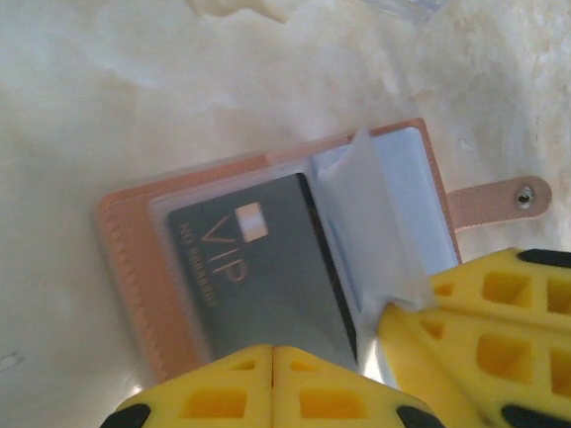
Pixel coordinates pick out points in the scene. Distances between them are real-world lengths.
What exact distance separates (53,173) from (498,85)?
10.43 inches

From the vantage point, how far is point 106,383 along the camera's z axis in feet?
0.324

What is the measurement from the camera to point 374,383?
72mm

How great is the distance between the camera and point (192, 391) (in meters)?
0.068

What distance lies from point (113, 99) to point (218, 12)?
4.7 centimetres

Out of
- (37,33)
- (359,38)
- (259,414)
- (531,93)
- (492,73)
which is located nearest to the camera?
(259,414)

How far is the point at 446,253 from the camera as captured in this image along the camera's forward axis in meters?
0.189

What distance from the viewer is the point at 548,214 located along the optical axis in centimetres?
31.2

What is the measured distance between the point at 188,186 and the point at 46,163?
0.124 ft

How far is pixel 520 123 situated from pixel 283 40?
8.44 inches

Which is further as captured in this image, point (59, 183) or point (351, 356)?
point (351, 356)

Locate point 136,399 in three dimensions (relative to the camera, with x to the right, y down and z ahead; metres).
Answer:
(-0.025, 0.032, 0.064)

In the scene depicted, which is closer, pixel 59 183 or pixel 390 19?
pixel 59 183

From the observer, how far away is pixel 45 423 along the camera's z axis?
90mm

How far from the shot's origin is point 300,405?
2.59 inches

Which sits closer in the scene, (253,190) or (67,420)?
(67,420)

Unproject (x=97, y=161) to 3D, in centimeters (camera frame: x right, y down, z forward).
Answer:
(-4.9, -1.4, 10.0)

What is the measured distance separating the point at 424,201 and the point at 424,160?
0.064 feet

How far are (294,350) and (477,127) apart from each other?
20.5 cm

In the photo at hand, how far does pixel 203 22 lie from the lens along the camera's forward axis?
0.121m

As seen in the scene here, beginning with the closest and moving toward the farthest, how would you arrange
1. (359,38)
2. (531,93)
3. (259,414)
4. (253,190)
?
(259,414), (253,190), (359,38), (531,93)

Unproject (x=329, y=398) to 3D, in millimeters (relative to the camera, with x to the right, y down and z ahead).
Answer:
(8, 34, 71)

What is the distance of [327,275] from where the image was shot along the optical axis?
14.1 centimetres
